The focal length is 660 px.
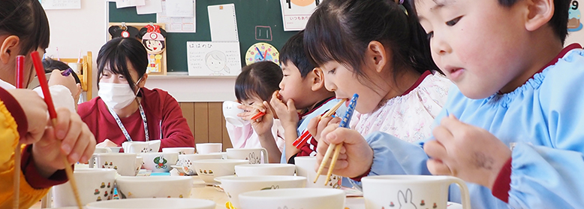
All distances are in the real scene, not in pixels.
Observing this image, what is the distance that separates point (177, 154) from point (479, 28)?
105 centimetres

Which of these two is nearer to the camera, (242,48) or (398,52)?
(398,52)

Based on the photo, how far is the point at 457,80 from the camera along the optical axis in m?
1.10

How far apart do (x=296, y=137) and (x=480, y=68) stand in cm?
151

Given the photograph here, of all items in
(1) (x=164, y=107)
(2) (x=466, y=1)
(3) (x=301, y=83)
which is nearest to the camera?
(2) (x=466, y=1)

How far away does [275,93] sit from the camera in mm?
2750

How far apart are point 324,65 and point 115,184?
1188 mm

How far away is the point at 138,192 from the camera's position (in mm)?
826

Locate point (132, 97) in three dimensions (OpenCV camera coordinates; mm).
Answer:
(-753, -33, 3077)

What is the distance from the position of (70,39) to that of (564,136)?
309 cm

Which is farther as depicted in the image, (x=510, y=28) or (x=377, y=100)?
(x=377, y=100)

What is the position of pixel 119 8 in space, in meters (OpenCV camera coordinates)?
(-0.96, -0.53, 3.61)

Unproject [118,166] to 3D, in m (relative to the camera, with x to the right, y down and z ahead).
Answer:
(-0.38, 0.14, 1.44)

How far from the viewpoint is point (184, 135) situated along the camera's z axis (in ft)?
10.2

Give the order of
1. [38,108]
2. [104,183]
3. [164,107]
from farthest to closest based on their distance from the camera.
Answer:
1. [164,107]
2. [104,183]
3. [38,108]

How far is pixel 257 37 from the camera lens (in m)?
3.82

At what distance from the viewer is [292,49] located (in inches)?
110

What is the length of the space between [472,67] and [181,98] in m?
2.80

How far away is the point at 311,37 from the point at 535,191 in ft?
4.34

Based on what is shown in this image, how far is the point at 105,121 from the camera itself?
313 cm

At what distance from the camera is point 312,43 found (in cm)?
204

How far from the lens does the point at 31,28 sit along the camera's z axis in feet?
6.09

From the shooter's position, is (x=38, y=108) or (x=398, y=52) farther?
(x=398, y=52)
